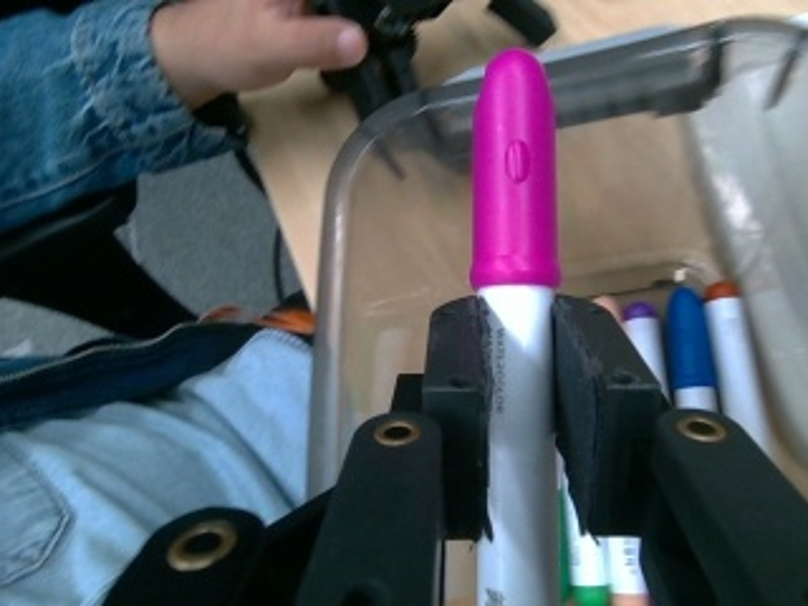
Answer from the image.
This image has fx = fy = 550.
### If the image were wrongly displayed as its mirror image, which way would one look from the blue marker @ (693, 377) to find the magenta-capped marker @ (513, 175), left or right?
A) left B) right
B

### If the blue marker @ (693, 377) got shoved toward the magenta-capped marker @ (513, 175), would it move to the right from the camera's view?
A) yes B) no
B

### Suppose someone insists the magenta-capped marker @ (513, 175) is not farther from the camera than the blue marker @ (693, 377). Are they right or wrong?
A) wrong B) right
B

